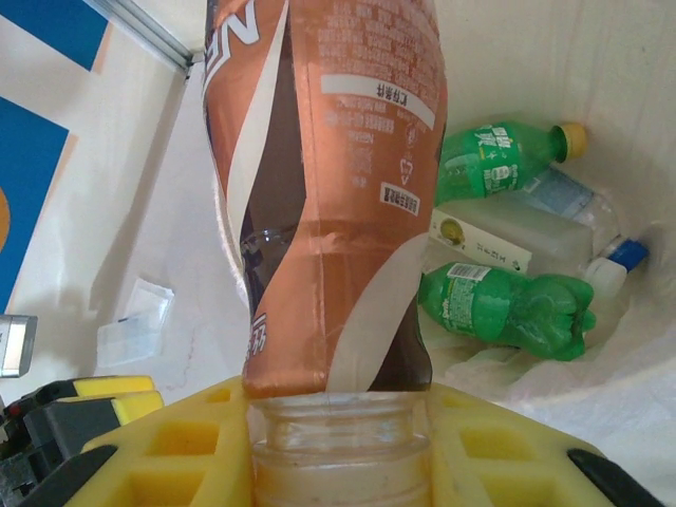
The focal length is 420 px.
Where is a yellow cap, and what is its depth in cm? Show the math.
Position in the image: (574, 131)
Opposite edges: (571, 123), (578, 156)
Apparent size = √((578 − 571)² + (156 − 123)²) = 34 px
True size ≈ 2.8 cm
Depth = focal length × true size ÷ apparent size = 420 × 2.8 ÷ 34 = 34.6 cm
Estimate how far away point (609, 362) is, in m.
0.368
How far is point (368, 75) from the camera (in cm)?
7.4
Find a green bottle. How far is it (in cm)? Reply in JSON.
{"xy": [541, 316], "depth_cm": 29.0}
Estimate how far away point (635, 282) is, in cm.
35.7
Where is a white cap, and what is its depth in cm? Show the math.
Position in the image: (604, 274)
Opposite edges: (595, 294), (612, 260)
Apparent size = √((612 − 595)² + (294 − 260)²) = 38 px
True size ≈ 2.9 cm
Depth = focal length × true size ÷ apparent size = 420 × 2.9 ÷ 38 = 32.1 cm
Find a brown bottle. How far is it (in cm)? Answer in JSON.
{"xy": [324, 118], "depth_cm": 7.2}
